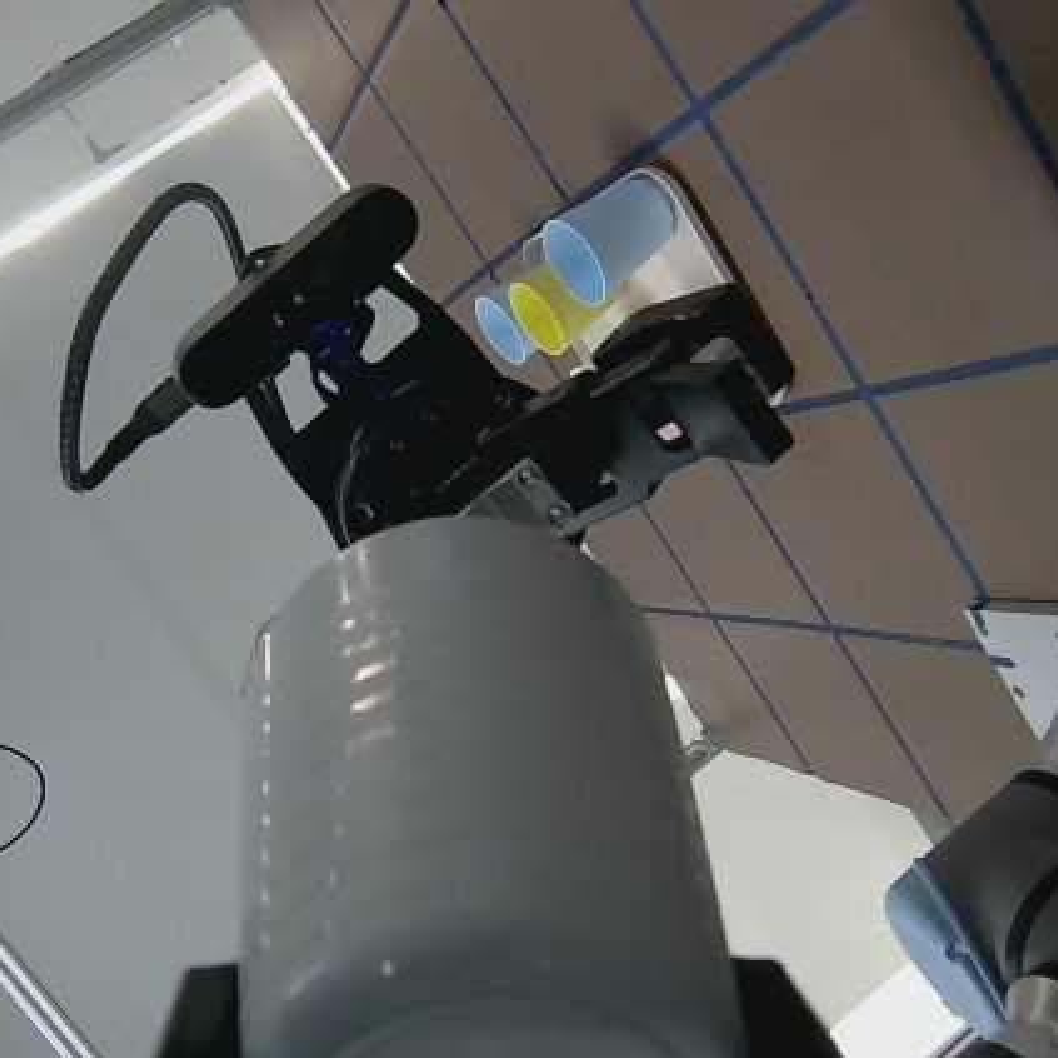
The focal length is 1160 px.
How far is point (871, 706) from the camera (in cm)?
117.1
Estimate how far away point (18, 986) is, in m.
1.47
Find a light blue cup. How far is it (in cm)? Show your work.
Pixel: (604, 238)
Edge pixels: (555, 273), (672, 205)
Span in pixels = sqrt((672 - 555)^2 + (273 - 205)^2) = 135 px
True span: about 10.4 cm
Distance = focal length * true span / span in pixels = 1160 * 10.4 / 135 = 89.4 cm
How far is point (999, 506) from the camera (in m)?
0.81
